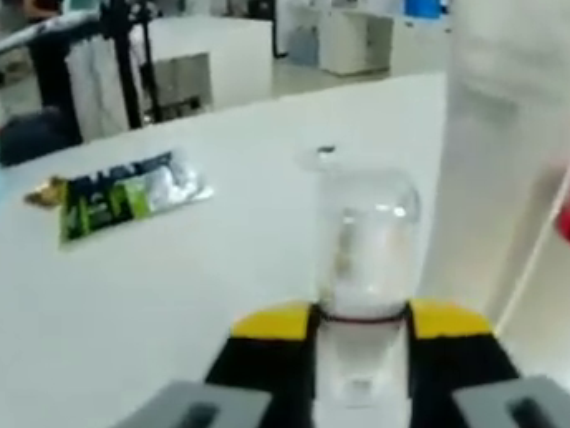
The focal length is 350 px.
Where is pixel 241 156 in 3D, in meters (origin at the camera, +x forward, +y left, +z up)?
(0.391, 0.051, 0.063)

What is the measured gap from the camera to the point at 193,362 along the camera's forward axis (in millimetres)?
182

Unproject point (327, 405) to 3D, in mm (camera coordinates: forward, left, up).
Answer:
(156, -16, -98)

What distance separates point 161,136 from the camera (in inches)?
17.93

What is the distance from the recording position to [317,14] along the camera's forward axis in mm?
3622

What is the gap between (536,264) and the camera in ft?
0.272

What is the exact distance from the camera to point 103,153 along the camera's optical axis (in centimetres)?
42.2

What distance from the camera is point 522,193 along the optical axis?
0.293 ft

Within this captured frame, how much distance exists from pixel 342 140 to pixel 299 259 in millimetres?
212

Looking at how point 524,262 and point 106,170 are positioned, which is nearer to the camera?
point 524,262

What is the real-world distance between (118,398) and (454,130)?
212 mm

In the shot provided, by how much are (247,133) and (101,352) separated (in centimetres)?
33.1

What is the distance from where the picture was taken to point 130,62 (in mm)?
645

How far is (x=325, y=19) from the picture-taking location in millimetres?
3212

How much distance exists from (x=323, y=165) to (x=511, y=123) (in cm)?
27.8

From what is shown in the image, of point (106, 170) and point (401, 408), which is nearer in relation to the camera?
point (401, 408)

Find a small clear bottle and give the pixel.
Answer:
(367, 252)

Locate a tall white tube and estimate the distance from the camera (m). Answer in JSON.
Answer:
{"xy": [512, 128], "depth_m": 0.085}

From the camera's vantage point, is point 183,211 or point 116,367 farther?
point 183,211
